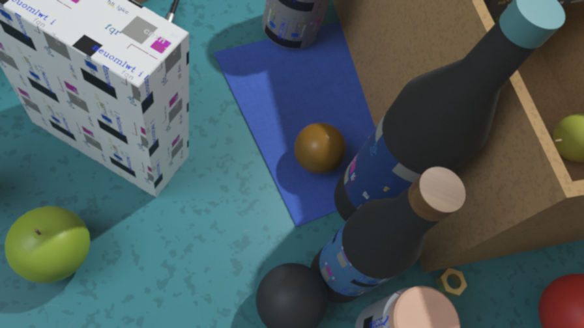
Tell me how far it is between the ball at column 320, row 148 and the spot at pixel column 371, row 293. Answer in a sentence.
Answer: The segment joining the ball at column 320, row 148 and the spot at pixel column 371, row 293 has a length of 15.9 centimeters.
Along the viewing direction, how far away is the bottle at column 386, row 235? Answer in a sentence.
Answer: The range from the camera to the bottle at column 386, row 235 is 33.9 centimeters.
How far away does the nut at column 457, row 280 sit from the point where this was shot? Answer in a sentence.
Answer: From where the picture was taken, the nut at column 457, row 280 is about 51.2 centimeters away.
